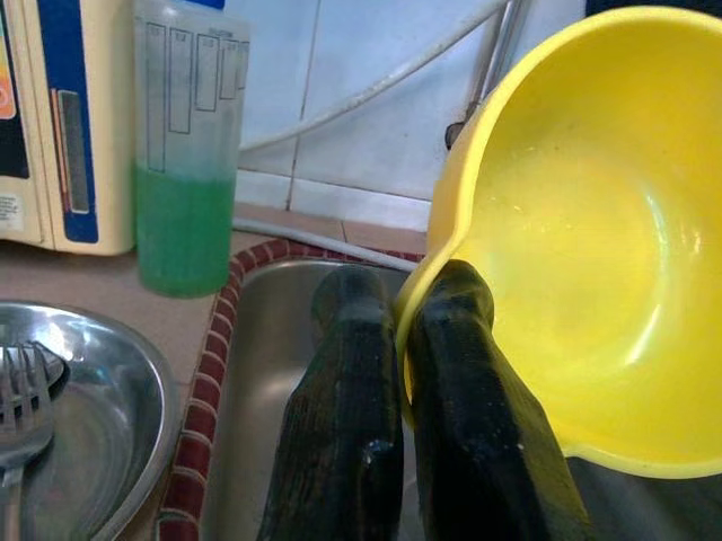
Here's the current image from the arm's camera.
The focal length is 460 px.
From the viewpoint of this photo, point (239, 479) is 337 mm away.
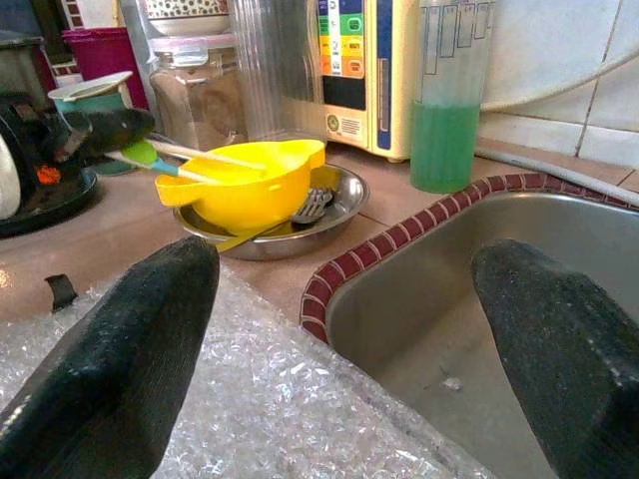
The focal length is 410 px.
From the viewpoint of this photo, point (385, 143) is 415 mm away.
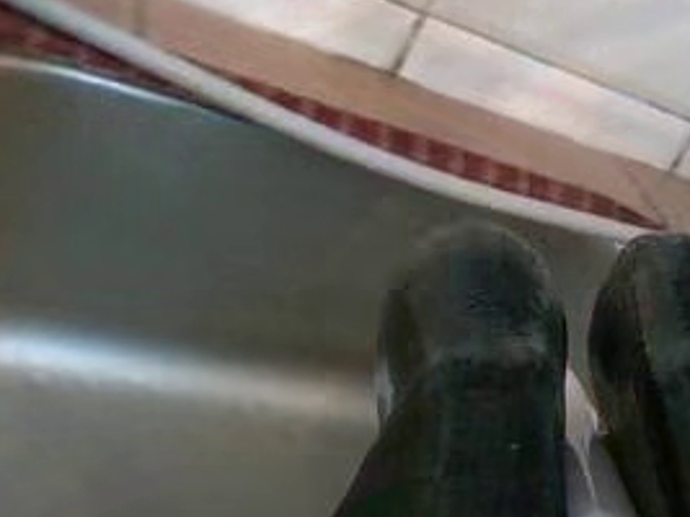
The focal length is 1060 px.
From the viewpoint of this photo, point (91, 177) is 438 mm away.
